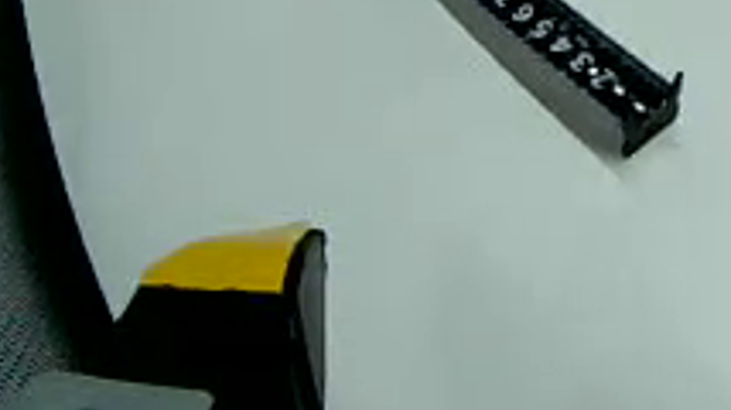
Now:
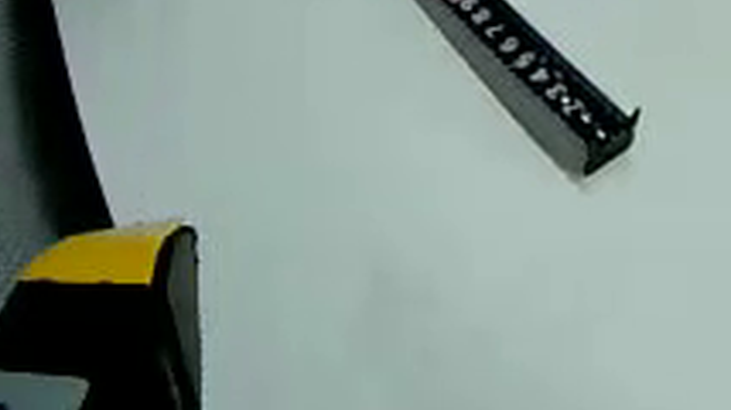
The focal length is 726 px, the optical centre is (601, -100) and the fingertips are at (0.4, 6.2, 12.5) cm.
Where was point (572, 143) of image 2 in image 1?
[604, 120]
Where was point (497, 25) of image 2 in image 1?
out of view
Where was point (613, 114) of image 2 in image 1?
[652, 83]
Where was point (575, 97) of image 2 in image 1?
[605, 67]
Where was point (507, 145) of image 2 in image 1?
[530, 123]
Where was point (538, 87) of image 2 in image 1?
[559, 58]
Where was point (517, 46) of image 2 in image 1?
[533, 13]
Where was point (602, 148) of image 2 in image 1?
[642, 123]
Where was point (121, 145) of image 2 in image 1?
[94, 161]
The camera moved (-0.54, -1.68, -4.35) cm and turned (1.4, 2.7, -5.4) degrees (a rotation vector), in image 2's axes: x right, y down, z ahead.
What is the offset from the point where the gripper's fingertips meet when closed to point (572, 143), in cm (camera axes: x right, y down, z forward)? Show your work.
In image 1: (604, 120)
Lens distortion: small
Without the rotation = (604, 120) rotated by (-1.4, -2.7, 5.4) degrees = (548, 138)
Disparity in x = 548 − 572 = -24 px
Pixels from centre = 548 − 601 = -53 px
Depth = (focal length × move right − pixels from centre × move ahead) ÷ disparity = (726 × (-0.54) − (-53) × (-4.35)) ÷ (-24) = (-392.04 − 230.55) ÷ (-24) = -622.59 ÷ (-24) = 25.9 cm
Right of the camera ≈ -1.1 cm
Down from the camera ≈ 9.1 cm
From the fingertips = (right, down, depth) − fingertips = (-1.1, 9.1, 25.9) − (0.4, 6.2, 12.5) = (-1.5, 2.9, 13.4) cm
Is that point where the fingertips would close? no
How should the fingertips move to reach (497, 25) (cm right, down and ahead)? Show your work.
In image 1: out of view, so can't triangulate
Estimated depth ≈ 29.5 cm
Right of the camera = (x − centre x) × depth ÷ focal length = (497 − 601) × 29.5 ÷ 726 = -4.2 cm
Down from the camera = (y − centre y) × depth ÷ focal length = (25 − (-100)) × 29.5 ÷ 726 = 5.1 cm
From the fingertips = (right, down, depth) − fingertips = (-4.2, 5.1, 29.5) − (0.4, 6.2, 12.5) = (-4.6, -1.1, 17.0) cm
Is that point where the fingertips would close? no
